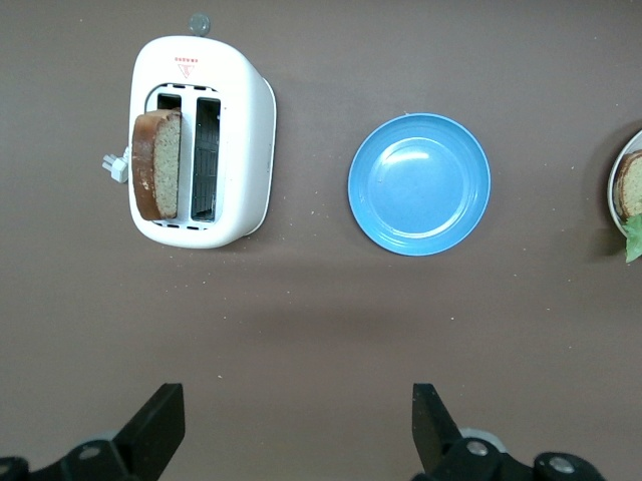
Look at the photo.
Which of the blue plate at [419, 172] or the slice at [156, 129] is the shorter distance from the camera? Tell me briefly.
Answer:
Pretty sure it's the slice.
Planning a pinch grasp on the blue plate at [419, 172]: how wide is it? A rough figure will do. Tell me briefly.
Answer:
It measures about 20 cm.
Can you measure the blue plate at [419, 172] to the slice at [156, 129]? A rough figure will do. Tell me briefly.
Answer:
Roughly 36 cm in a straight line.
